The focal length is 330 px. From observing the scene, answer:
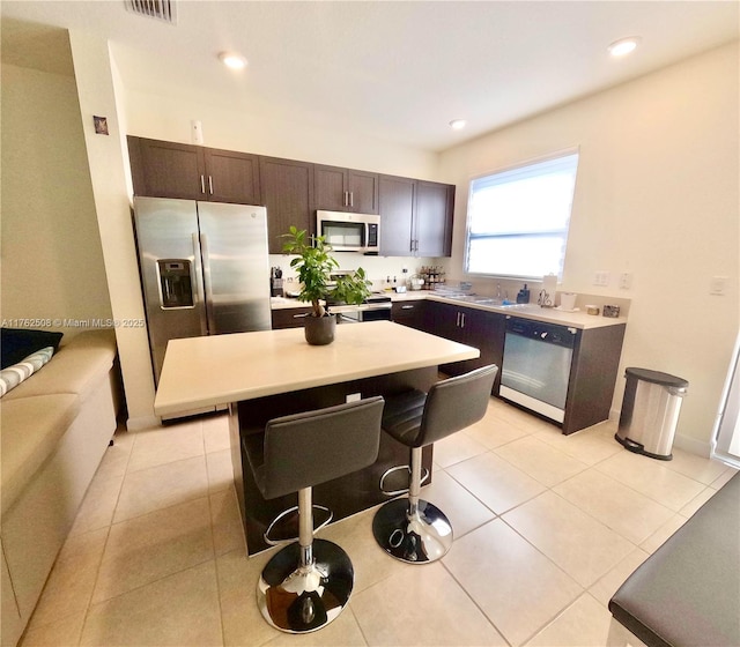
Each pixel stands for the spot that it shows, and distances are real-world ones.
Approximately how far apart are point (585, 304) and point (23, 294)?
4715mm

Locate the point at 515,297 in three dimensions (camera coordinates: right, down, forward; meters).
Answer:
(1.60, -0.29, 3.66)

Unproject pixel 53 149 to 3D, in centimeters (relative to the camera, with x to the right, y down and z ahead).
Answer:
(-246, -135, 257)

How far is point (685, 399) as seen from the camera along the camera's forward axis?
2418 mm

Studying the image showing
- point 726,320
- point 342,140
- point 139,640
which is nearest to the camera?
point 139,640

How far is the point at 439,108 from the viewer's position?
10.2 ft

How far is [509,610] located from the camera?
1.33 meters

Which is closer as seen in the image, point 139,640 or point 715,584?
point 715,584

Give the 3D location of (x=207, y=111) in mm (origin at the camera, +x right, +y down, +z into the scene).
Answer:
(-1541, -2012, 3137)

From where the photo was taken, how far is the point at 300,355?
1.52 meters

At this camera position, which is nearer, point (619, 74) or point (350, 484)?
point (350, 484)

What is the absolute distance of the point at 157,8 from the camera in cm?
187

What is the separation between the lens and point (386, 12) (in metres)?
1.88

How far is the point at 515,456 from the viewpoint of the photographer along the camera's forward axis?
7.67 feet

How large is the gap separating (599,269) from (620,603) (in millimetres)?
2725

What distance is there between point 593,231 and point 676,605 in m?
2.83

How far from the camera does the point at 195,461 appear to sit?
7.46 feet

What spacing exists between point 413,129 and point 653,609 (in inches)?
160

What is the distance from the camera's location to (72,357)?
2.24 m

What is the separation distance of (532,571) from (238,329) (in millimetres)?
2569

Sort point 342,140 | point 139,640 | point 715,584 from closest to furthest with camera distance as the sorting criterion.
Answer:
point 715,584
point 139,640
point 342,140

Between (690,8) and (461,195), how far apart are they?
2478 mm

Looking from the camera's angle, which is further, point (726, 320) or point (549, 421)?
point (549, 421)
